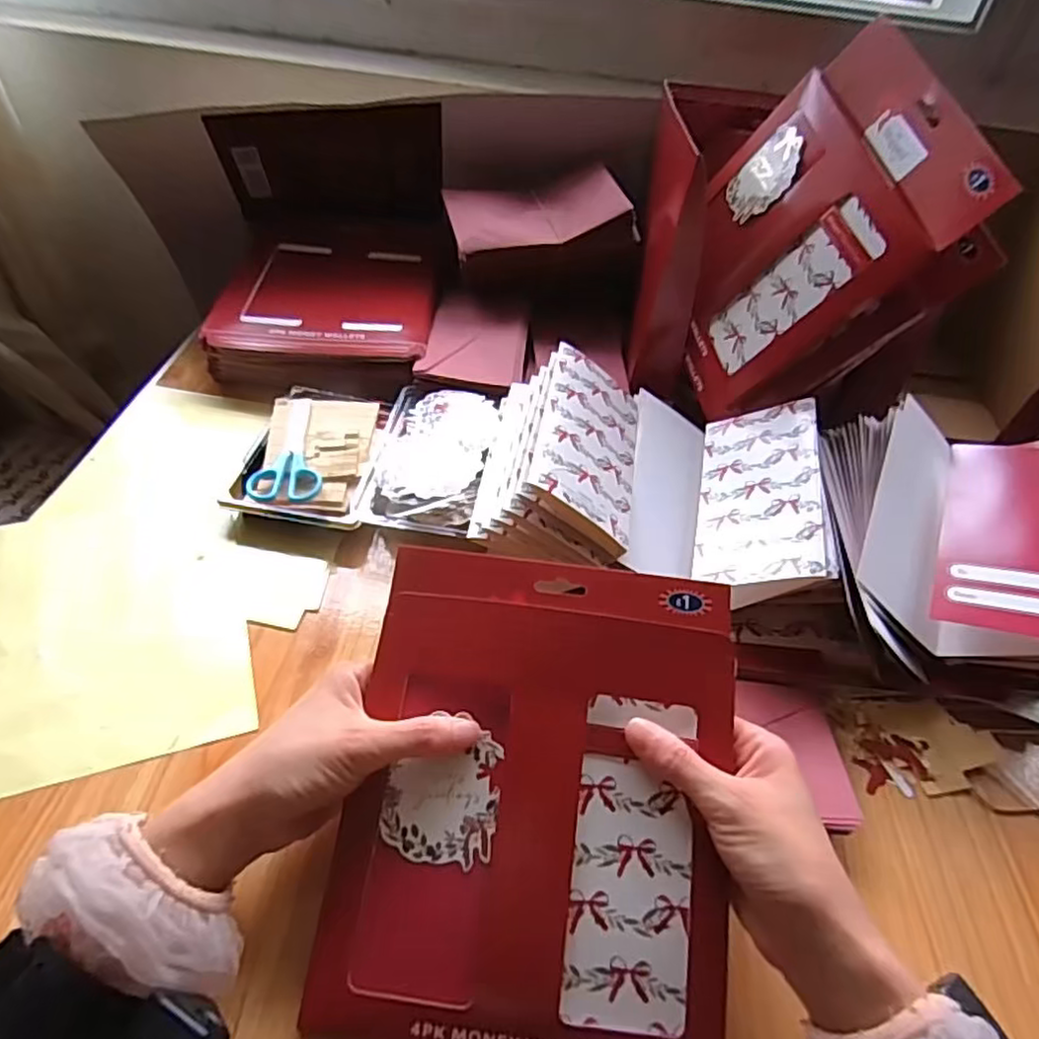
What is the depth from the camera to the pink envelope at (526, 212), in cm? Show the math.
Opposite edges: (451, 226), (627, 197)
Actual span across the view: about 18.3 cm
Apparent span = sqrt((627 - 451)^2 + (226 - 197)^2) = 178 px
Focal length: about 670 px
Depth = focal length * actual span / apparent span = 670 * 18.3 / 178 = 68.9 cm
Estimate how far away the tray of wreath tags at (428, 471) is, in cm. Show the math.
Opposite edges: (451, 388), (409, 531)
Actual span across the view: about 12.3 cm
Apparent span = sqrt((451 - 409)^2 + (531 - 388)^2) = 149 px
Depth = focal length * actual span / apparent span = 670 * 12.3 / 149 = 55.3 cm
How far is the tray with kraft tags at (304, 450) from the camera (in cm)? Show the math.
Opposite edges: (227, 488), (359, 525)
Actual span across the view: about 11.6 cm
Apparent span = sqrt((359 - 227)^2 + (525 - 488)^2) = 137 px
Depth = focal length * actual span / apparent span = 670 * 11.6 / 137 = 56.7 cm
